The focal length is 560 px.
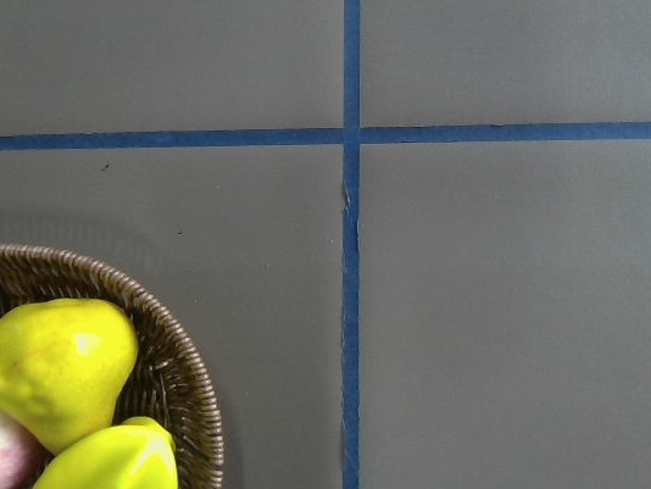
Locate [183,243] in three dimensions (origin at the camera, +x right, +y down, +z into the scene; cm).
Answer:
(-9.0, -0.1, 36.3)

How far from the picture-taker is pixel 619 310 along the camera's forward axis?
330mm

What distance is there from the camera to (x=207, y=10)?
1.182 ft

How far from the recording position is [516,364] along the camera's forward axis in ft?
1.109

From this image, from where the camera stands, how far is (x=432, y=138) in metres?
0.343

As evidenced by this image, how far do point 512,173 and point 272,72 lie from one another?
0.531 feet

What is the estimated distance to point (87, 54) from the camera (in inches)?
14.59

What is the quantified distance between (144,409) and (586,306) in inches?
10.85

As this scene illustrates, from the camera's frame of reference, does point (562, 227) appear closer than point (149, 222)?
Yes

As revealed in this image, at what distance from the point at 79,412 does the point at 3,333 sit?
56 millimetres

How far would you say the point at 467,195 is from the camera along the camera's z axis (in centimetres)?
34.0

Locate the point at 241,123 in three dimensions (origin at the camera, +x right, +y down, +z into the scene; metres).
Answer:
(-0.053, -0.076, 0.358)

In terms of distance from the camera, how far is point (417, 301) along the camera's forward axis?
0.345m

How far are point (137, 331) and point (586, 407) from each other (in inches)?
10.78

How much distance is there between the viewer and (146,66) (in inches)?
14.40

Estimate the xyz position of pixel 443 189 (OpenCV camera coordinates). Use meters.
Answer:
(0.072, -0.034, 0.342)

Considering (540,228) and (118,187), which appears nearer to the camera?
(540,228)

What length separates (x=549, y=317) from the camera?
335 millimetres

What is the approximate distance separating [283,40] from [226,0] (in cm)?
4.6

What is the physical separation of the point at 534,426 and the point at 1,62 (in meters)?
0.412

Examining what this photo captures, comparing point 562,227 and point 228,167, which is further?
point 228,167
